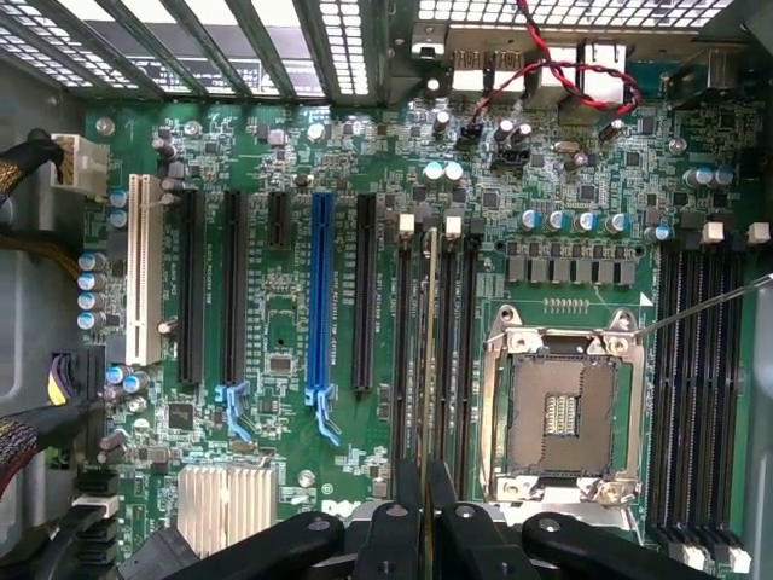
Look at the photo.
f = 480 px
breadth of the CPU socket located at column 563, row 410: 8 cm
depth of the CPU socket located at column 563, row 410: 23 cm
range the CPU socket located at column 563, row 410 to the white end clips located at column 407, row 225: 12 cm
